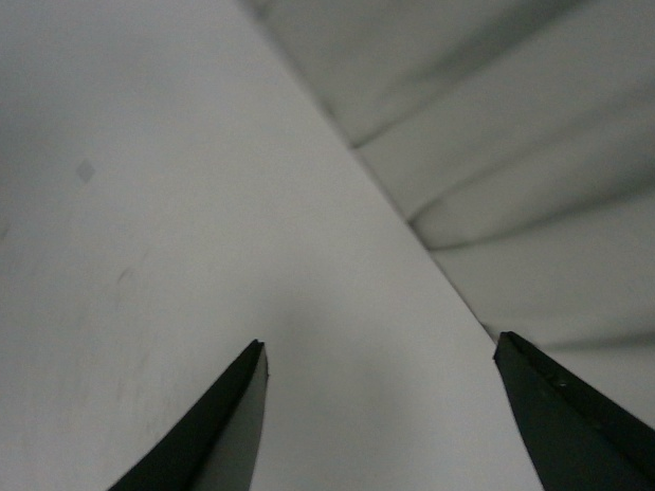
Need to know the nearer one: point (86, 61) or point (26, 367).
point (26, 367)
I need to know which is nearer the camera, point (416, 465) or point (215, 417).
point (215, 417)
What's the camera depth reading for point (168, 143) in cm? Leave out the unit.
30.8
How far from the camera would you say point (103, 425) is in cm? Leave out the unit.
22.2
